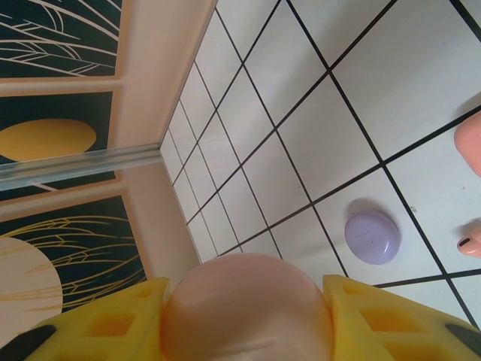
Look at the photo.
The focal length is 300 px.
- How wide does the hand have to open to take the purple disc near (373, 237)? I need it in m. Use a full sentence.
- Width-wise, the purple disc near (373, 237) comes in at 0.048 meters.
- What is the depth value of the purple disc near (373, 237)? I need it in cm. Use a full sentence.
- The purple disc near (373, 237) sits 25.5 centimeters from the camera.
